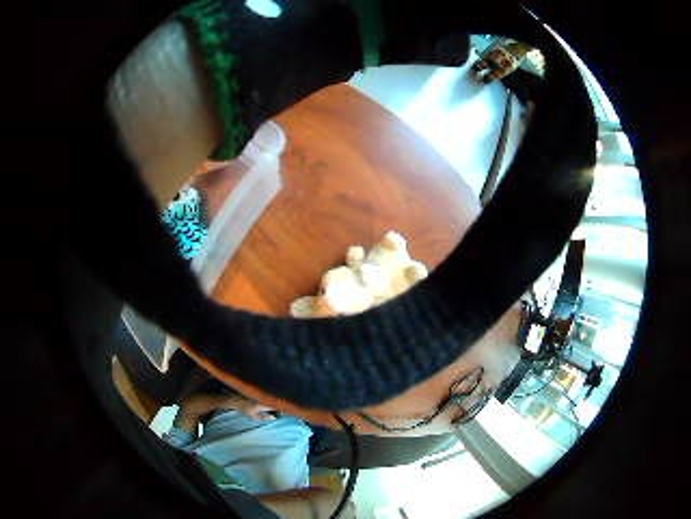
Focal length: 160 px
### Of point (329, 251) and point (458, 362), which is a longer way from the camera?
point (458, 362)

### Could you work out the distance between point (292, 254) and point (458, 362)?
16.6 in

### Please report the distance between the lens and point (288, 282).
8.6 in

